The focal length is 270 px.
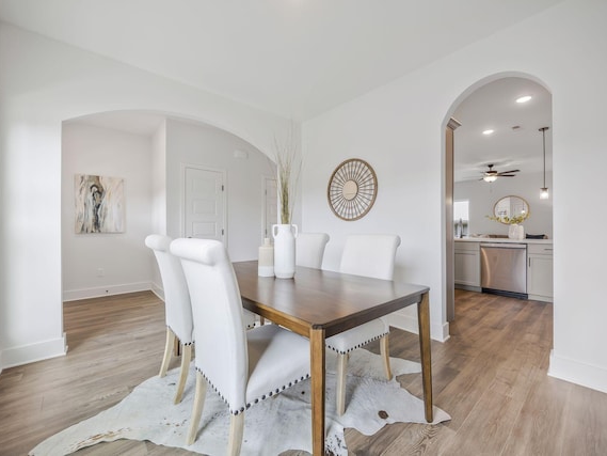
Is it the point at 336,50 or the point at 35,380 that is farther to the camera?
the point at 336,50

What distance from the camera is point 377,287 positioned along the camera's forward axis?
5.23 ft

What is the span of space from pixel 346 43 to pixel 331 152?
4.68ft

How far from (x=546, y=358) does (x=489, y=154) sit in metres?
4.80

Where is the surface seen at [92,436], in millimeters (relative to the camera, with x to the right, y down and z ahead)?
(-1070, 1053, 1375)

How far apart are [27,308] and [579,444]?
3.65 metres

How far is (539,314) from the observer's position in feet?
10.9

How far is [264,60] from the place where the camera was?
258cm

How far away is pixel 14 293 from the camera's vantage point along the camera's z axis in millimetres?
2100

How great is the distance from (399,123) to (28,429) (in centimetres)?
359

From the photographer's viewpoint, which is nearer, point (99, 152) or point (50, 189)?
point (50, 189)

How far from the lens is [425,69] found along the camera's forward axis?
2.68 metres

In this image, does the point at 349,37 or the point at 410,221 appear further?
the point at 410,221

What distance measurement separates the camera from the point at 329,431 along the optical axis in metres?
1.41

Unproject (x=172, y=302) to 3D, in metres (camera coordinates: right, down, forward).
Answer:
(-0.83, 0.47, 1.73)

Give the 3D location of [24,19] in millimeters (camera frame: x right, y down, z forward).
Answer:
(-2091, -1555, 2027)

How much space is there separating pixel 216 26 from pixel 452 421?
3078 millimetres

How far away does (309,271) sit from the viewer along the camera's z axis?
7.03 feet

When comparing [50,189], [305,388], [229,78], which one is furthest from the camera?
[229,78]

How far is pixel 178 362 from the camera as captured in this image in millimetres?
2122

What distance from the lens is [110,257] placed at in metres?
4.30

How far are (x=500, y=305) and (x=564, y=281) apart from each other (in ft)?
6.65

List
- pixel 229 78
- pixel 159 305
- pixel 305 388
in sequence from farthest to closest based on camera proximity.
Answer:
pixel 159 305 > pixel 229 78 > pixel 305 388
